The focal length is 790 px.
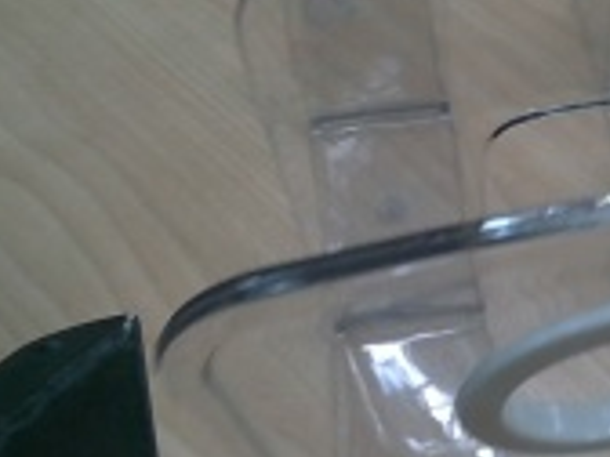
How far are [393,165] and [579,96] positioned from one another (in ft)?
0.233

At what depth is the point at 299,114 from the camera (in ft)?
0.946

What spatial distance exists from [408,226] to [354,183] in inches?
1.03

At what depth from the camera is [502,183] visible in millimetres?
255

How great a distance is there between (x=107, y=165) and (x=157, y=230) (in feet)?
0.121

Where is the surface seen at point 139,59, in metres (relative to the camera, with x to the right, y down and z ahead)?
(-0.060, -0.063, 0.323)

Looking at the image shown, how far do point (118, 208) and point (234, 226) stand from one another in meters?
0.041

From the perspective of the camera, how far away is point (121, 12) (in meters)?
0.342

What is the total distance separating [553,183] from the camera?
9.88 inches

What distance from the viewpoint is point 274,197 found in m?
0.271

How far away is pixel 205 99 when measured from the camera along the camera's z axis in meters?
0.304

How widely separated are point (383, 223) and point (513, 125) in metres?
0.060

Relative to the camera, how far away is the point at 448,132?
272 millimetres

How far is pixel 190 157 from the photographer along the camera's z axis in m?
0.288

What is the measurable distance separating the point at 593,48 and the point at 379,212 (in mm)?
104

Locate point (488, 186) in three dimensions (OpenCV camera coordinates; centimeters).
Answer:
(6.1, -1.4, 25.6)

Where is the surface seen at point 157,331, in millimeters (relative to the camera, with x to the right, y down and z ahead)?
(-43, 32, 249)

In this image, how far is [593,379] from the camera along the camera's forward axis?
0.209m
